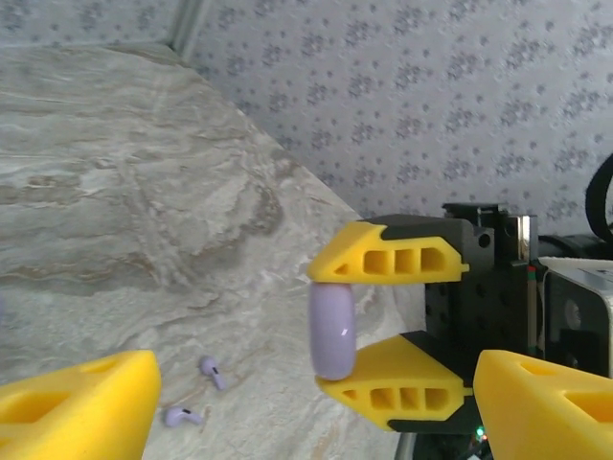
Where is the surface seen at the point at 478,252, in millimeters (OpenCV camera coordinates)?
(70, 9, 158)

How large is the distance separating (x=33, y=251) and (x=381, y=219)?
34.4 centimetres

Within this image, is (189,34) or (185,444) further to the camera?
(189,34)

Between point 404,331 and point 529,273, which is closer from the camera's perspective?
point 529,273

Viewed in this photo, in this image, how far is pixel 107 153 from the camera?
474mm

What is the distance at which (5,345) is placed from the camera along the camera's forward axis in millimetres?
293

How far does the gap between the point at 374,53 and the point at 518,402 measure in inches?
26.47

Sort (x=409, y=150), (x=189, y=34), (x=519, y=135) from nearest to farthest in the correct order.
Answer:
(x=519, y=135) → (x=409, y=150) → (x=189, y=34)

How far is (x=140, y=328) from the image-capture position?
359 millimetres

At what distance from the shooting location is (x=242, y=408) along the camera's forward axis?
0.363 metres

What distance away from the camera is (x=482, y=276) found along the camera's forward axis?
17.7cm

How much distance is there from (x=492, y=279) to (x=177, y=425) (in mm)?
292

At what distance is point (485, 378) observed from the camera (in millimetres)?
88

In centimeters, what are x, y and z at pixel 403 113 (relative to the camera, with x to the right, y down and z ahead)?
(16.6, -21.0, 67.2)

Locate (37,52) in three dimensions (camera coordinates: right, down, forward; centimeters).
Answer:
(-38.4, -25.1, 52.3)

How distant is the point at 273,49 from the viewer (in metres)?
0.717

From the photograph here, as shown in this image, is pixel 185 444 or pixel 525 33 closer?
pixel 185 444

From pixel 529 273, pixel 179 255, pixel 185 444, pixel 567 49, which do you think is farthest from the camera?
pixel 567 49

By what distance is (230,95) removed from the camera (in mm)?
798

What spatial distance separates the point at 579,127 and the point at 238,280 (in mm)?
564

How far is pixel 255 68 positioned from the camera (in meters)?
0.749

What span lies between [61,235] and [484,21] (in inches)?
25.15
